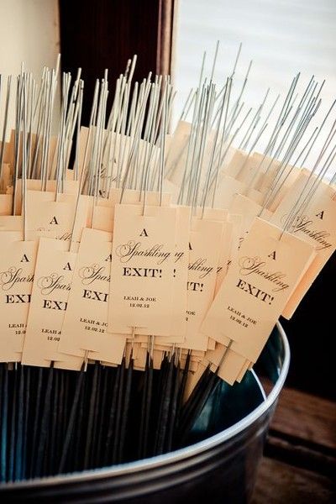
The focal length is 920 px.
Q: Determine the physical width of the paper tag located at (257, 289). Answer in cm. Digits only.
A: 4.4
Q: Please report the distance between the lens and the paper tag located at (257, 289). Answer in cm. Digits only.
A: 63.9
